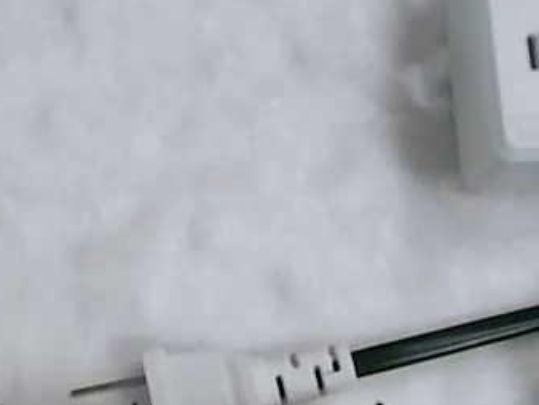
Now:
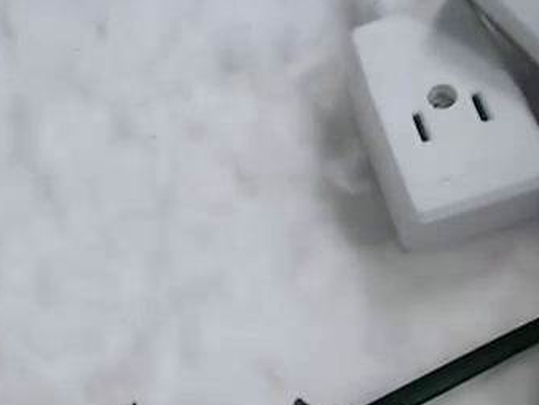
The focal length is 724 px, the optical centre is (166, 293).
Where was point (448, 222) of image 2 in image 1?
[530, 167]
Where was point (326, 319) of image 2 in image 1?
[357, 243]
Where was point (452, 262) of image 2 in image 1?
[508, 213]
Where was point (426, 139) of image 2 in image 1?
[536, 67]
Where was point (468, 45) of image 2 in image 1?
out of view
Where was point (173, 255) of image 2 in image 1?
[201, 129]
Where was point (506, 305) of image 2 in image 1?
out of view
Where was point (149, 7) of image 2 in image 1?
out of view
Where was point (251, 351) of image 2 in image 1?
[266, 258]
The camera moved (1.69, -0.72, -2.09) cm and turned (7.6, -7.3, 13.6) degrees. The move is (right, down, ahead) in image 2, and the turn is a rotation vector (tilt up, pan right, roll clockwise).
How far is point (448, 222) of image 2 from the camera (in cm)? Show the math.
Match in image 1: (530, 167)
Lens distortion: small
Corrected for the turn = (530, 167) rotated by (-7.6, 7.3, -13.6) degrees = (611, 161)
Disparity in x = 611 - 448 = 163 px
Pixels from centre = 611 - 166 = 445 px
Depth = (focal length * move right - pixels from centre * move ahead) / disparity = (724 * 1.69 - 445 * (-2.09)) / 163 = (1223.56 - (-930.05)) / 163 = 2153.61 / 163 = 13.2 cm
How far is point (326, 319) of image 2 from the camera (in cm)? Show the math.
Match in image 1: (357, 243)
Lens distortion: small
Corrected for the turn = (357, 243) rotated by (-7.6, 7.3, -13.6) degrees = (451, 282)
Disparity in x = 451 - 326 = 125 px
Pixels from centre = 451 - 166 = 285 px
Depth = (focal length * move right - pixels from centre * move ahead) / disparity = (724 * 1.69 - 285 * (-2.09)) / 125 = (1223.56 - (-595.65)) / 125 = 1819.21 / 125 = 14.6 cm
